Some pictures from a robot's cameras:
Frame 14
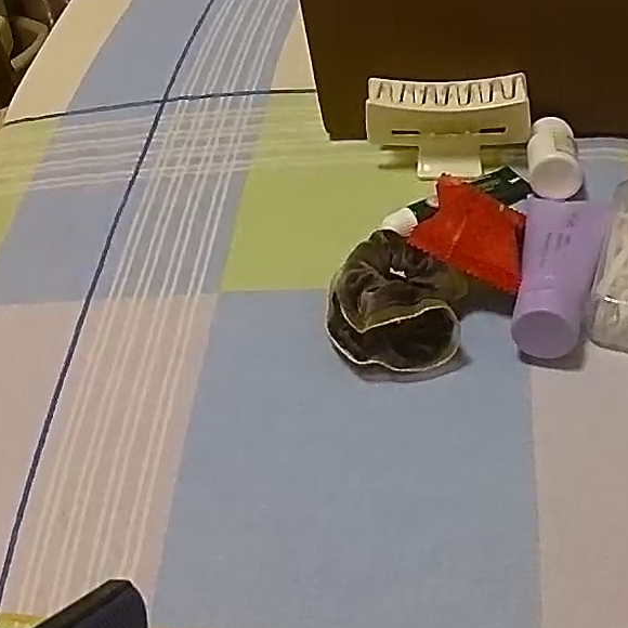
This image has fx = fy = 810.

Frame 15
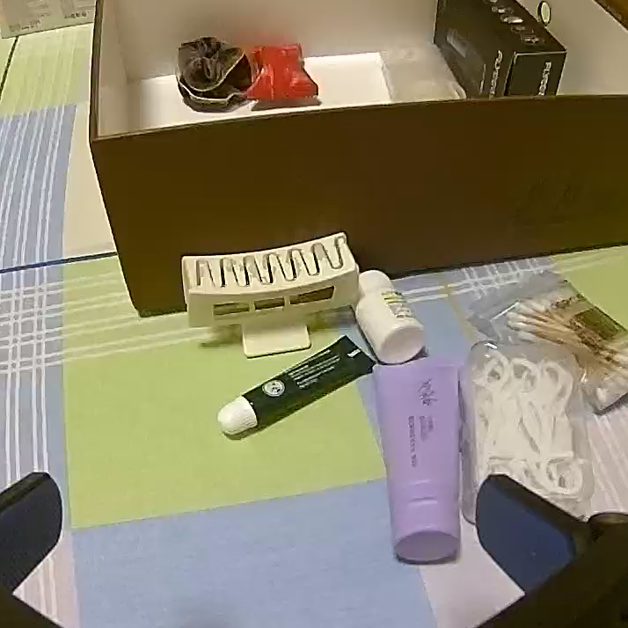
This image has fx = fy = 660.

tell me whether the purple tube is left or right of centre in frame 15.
right
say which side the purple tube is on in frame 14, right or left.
right
